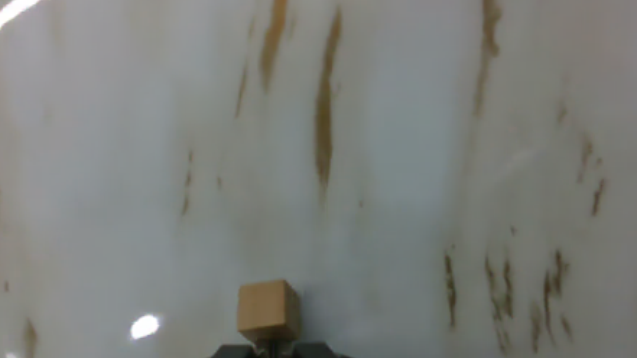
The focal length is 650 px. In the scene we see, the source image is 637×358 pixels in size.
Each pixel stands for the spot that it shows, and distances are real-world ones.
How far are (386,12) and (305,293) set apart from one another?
0.12 m

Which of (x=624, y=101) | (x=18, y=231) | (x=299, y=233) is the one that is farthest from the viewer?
(x=18, y=231)

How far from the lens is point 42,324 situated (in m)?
0.29

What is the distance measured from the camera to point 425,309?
0.26 metres

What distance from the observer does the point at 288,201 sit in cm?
26.8

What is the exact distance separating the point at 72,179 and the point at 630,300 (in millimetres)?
231

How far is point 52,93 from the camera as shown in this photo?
28.6cm

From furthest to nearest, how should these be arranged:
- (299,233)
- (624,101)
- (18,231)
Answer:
(18,231) → (299,233) → (624,101)

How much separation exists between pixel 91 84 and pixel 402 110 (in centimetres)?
13.5

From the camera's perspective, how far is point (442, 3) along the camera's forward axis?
0.822 feet

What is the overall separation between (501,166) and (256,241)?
102 mm

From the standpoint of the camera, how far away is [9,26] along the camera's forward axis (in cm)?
28.7

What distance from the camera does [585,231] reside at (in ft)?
0.81

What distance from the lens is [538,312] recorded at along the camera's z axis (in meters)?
0.25

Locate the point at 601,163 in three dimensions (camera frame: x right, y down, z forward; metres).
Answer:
(0.103, -0.006, 0.244)

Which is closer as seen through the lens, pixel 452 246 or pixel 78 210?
pixel 452 246

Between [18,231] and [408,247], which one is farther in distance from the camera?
[18,231]

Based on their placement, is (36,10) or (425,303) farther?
(36,10)

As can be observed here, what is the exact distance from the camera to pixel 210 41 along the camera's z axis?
10.63 inches

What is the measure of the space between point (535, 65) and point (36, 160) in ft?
0.70

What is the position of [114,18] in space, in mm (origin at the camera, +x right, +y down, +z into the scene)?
(-88, -69, 277)

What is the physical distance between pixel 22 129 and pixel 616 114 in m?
0.25

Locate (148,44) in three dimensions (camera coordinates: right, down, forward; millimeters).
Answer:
(-73, -58, 275)
